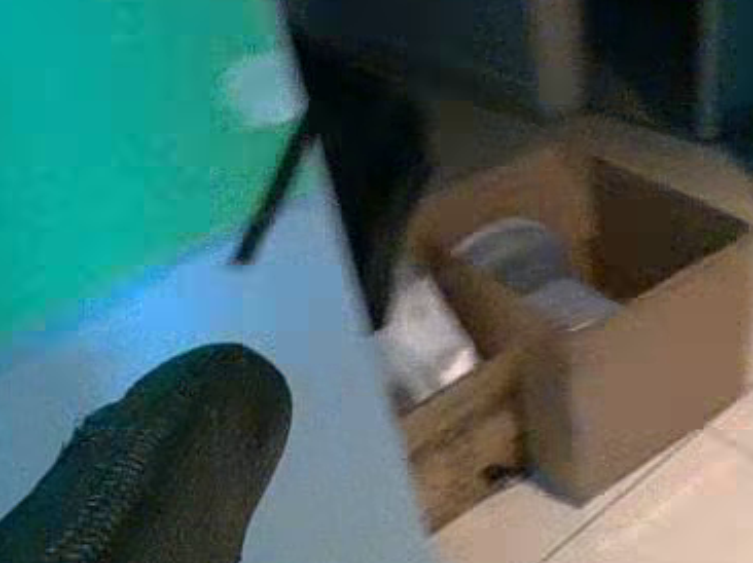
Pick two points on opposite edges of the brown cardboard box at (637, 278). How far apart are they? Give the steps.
Actual size: about 33.2 cm
Endpoints: (497, 354), (743, 222)
Size in pixels = sqrt((743 - 497)^2 + (354 - 222)^2) = 279 px
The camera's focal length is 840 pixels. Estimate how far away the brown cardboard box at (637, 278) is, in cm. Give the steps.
Distance from the camera = focal length * actual size / size in pixels = 840 * 33.2 / 279 = 100.0 cm
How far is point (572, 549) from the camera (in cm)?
99.1
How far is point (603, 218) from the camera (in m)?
1.230
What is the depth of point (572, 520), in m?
1.021
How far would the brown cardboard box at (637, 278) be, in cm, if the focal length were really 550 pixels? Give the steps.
Distance from the camera = focal length * actual size / size in pixels = 550 * 33.2 / 279 = 65.4 cm
